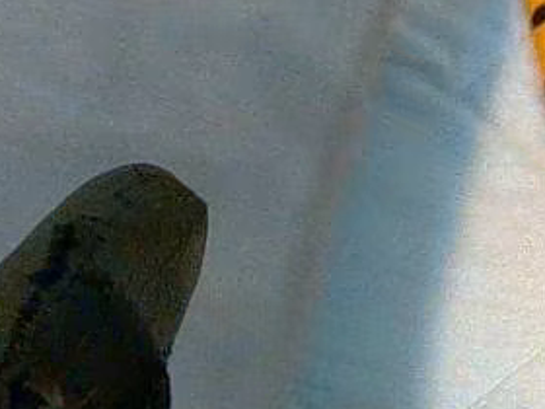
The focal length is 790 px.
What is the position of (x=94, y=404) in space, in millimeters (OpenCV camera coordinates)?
(-15, 18, 76)

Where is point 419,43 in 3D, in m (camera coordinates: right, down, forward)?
(0.055, -0.060, 0.294)

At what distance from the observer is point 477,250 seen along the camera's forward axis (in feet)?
0.777

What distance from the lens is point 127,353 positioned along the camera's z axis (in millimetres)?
82

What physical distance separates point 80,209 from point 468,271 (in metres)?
0.165

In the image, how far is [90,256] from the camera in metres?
0.081

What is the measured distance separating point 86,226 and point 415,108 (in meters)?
0.206

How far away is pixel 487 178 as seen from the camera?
0.817 feet

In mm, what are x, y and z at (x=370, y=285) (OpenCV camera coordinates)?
(30, 25, 244)

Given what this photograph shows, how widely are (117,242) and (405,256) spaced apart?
0.559ft

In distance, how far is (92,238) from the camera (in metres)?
0.083

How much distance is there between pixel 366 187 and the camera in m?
0.264

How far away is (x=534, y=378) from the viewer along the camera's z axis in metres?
0.208

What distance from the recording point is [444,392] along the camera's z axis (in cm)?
21.7

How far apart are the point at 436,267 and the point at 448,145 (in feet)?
0.152

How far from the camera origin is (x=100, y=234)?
0.084 meters
